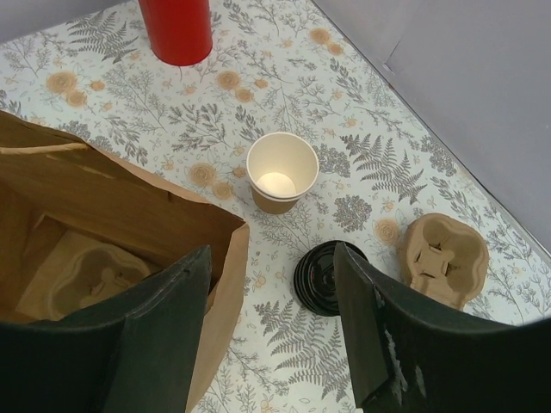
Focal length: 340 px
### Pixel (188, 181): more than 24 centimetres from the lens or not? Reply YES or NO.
YES

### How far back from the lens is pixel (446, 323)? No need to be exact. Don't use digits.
seven centimetres

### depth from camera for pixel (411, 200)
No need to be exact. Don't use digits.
fifty-three centimetres

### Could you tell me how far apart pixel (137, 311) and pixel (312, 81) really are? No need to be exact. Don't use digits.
fifty-eight centimetres

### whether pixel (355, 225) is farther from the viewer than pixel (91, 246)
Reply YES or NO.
YES

